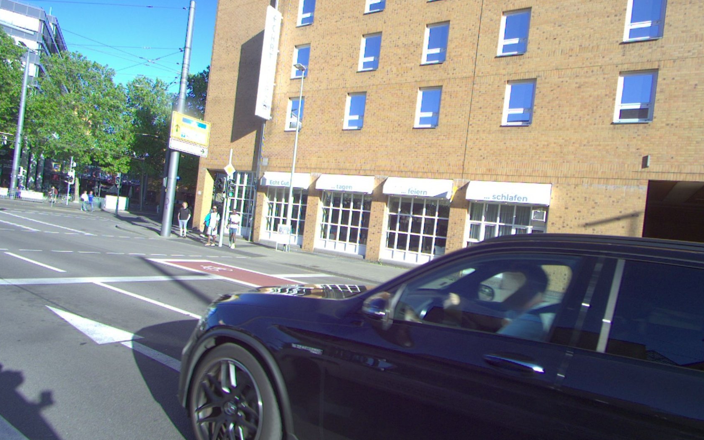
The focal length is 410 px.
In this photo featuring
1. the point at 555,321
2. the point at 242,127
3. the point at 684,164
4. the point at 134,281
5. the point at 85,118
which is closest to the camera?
the point at 555,321

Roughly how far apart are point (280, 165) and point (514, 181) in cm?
1236

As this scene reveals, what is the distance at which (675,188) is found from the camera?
49.3 ft

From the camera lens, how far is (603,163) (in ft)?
47.8

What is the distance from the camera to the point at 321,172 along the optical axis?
21.3 meters

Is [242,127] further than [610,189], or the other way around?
[242,127]

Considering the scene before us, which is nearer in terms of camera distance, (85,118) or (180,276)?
(180,276)

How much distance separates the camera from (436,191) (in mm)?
17464

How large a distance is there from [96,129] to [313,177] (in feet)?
181

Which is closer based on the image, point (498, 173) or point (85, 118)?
point (498, 173)

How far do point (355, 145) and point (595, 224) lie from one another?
35.8ft

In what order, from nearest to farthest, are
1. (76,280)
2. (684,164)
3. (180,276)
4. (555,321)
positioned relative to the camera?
(555,321) < (76,280) < (180,276) < (684,164)

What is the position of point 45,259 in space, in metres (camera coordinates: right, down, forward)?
(-7.09, 0.89, 9.77)

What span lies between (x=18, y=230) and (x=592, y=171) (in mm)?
21279

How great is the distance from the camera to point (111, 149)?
58460 mm

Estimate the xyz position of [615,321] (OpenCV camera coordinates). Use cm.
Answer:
(126, 47, 194)

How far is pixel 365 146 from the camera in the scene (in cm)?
2002

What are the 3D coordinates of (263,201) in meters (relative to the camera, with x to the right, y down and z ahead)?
(-4.98, -0.96, 23.44)

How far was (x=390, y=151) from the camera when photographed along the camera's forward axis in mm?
19234

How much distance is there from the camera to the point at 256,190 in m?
23.6

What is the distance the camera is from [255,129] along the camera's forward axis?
24.3 metres

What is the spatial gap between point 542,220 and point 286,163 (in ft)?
43.6

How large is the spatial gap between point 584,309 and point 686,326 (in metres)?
0.50
